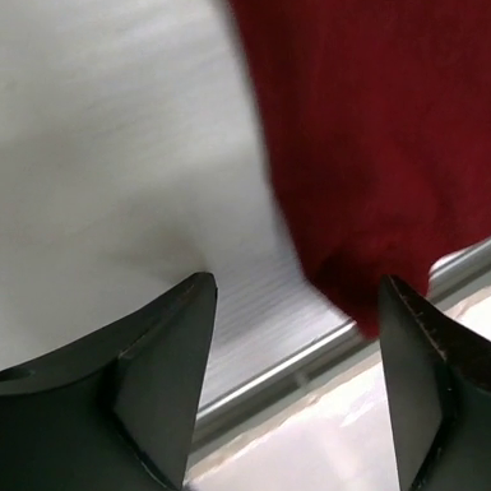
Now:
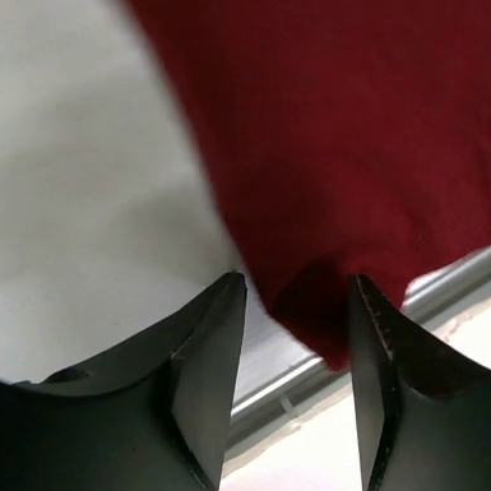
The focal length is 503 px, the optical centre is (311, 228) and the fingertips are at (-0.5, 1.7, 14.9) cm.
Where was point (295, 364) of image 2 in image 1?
[311, 341]
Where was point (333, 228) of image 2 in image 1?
[370, 207]
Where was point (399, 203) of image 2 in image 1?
[428, 185]
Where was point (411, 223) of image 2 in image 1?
[438, 206]
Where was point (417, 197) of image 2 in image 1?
[444, 180]
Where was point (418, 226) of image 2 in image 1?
[445, 209]
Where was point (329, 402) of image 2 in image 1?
[348, 375]
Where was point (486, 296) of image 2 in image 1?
out of view
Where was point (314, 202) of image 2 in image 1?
[355, 179]
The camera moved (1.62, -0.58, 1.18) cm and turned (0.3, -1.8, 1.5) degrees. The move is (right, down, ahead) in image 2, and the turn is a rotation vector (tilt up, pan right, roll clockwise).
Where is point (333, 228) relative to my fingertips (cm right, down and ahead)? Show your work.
In image 1: (370, 207)
Lens distortion: small
Without the rotation = (370, 207) rotated by (-0.3, 1.8, -1.5) degrees = (386, 208)
Parallax in x = 386 - 333 = 53 px
Pixels from centre = 386 - 311 = 75 px
Depth = (focal length * move right - pixels from centre * move ahead) / parallax = (503 * 1.62 - 75 * 1.18) / 53 = (814.86 - 88.5) / 53 = 726.36 / 53 = 13.7 cm
Right of the camera = (x - centre x) * depth / focal length = (333 - 311) * 13.7 / 503 = 0.6 cm
Down from the camera = (y - centre y) * depth / focal length = (228 - 228) * 13.7 / 503 = 0.0 cm
Offset = (right, down, depth) - fingertips = (0.6, 0.0, 13.7) - (-0.5, 1.7, 14.9) = (1.1, -1.7, -1.2) cm
If I closed now, would that point be between the fingertips? no
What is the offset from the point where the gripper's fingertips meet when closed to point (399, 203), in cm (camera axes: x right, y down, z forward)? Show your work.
In image 1: (428, 185)
Lens distortion: small
Without the rotation = (428, 185) rotated by (-0.3, 1.8, -1.5) degrees = (444, 184)
Parallax in x = 444 - 399 = 45 px
Pixels from centre = 444 - 311 = 133 px
Depth = (focal length * move right - pixels from centre * move ahead) / parallax = (503 * 1.62 - 133 * 1.18) / 45 = (814.86 - 156.94) / 45 = 657.92 / 45 = 14.6 cm
Right of the camera = (x - centre x) * depth / focal length = (399 - 311) * 14.6 / 503 = 2.6 cm
Down from the camera = (y - centre y) * depth / focal length = (203 - 228) * 14.6 / 503 = -0.7 cm
Offset = (right, down, depth) - fingertips = (2.6, -0.7, 14.6) - (-0.5, 1.7, 14.9) = (3.1, -2.4, -0.3) cm
If I closed now, would that point be between the fingertips? no
